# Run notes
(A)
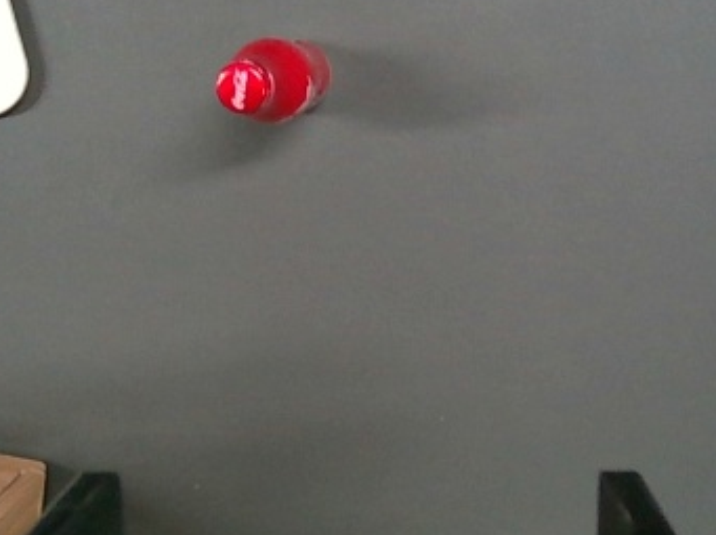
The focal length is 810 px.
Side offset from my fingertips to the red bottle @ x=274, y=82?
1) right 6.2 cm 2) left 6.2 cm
2)
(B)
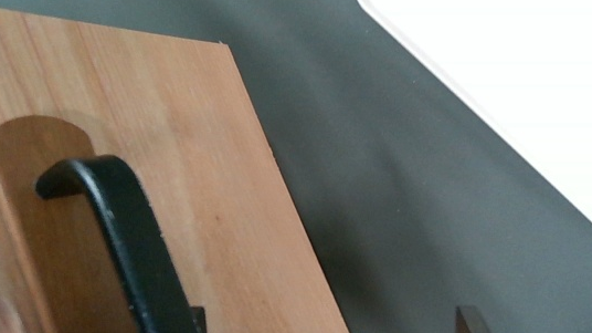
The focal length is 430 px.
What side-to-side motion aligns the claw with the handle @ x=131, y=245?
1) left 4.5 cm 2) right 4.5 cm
1)
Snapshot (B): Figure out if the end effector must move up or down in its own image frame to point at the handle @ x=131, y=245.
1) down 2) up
2)
